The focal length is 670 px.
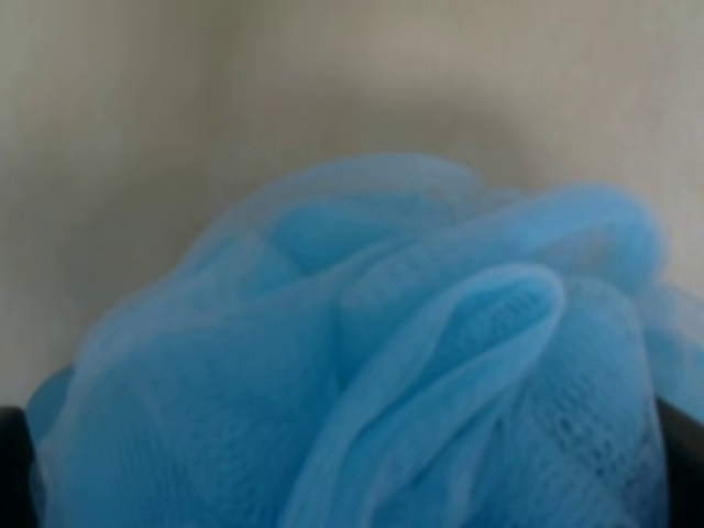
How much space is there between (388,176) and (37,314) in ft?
0.37

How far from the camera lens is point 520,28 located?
0.17 m

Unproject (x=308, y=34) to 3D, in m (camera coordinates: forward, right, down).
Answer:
(0.183, -0.014, -0.066)

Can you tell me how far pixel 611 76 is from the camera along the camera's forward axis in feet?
0.56

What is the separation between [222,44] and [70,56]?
45 mm

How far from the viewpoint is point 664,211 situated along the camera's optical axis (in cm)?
17.1

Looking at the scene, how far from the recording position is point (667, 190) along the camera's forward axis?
17.0cm

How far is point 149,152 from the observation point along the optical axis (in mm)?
192

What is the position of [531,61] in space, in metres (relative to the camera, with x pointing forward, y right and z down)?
(0.173, 0.044, -0.055)

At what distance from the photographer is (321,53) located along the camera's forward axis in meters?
0.18

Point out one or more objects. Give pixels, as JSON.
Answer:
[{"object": "close pouf", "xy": [363, 364]}]

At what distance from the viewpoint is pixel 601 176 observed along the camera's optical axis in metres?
0.17

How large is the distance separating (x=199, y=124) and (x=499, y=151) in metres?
0.08

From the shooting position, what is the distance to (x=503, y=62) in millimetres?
175

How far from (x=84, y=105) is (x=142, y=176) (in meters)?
0.03
